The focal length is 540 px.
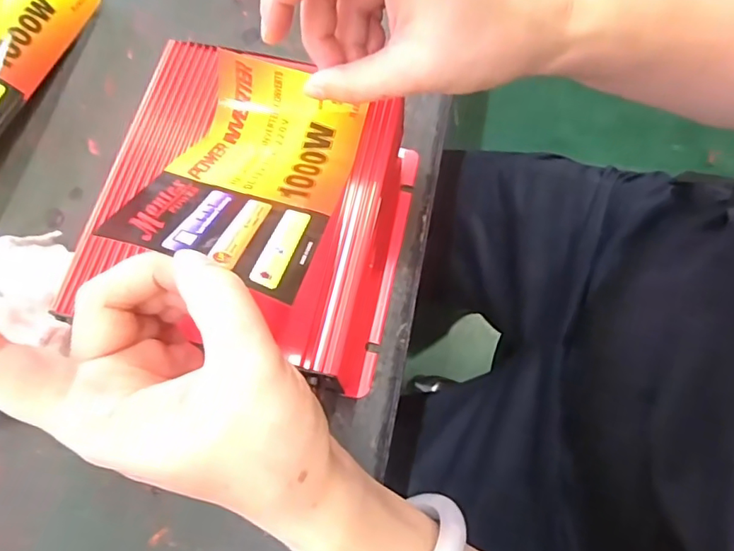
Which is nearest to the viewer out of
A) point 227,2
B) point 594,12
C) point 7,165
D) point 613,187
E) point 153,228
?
point 153,228

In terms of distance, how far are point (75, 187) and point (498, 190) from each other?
0.376 meters

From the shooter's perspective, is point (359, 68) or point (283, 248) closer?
point (283, 248)

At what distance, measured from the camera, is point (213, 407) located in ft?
0.584

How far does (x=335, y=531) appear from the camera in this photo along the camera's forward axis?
207 mm

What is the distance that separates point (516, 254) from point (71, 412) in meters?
0.403

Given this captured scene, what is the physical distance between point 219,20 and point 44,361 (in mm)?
316

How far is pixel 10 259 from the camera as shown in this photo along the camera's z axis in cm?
30.9

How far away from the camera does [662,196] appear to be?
45.5cm

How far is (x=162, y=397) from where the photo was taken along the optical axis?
18.3 cm

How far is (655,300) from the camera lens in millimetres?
363

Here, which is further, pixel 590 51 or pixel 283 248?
pixel 590 51

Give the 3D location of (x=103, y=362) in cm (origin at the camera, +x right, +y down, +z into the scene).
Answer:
(-9.3, 3.1, 19.2)

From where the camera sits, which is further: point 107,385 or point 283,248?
point 283,248

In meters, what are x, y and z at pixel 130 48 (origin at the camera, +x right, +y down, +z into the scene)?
(-0.175, -0.168, 0.394)

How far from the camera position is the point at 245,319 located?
182mm

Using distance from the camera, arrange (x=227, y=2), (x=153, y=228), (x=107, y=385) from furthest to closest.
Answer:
(x=227, y=2) > (x=153, y=228) > (x=107, y=385)

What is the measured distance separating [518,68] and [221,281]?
162 mm

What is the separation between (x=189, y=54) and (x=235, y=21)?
119 millimetres

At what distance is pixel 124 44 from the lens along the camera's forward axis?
39.7 centimetres

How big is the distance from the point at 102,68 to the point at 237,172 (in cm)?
20.4

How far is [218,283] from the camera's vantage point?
0.186 metres

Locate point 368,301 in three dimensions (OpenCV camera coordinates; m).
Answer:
(0.001, 0.016, 0.326)
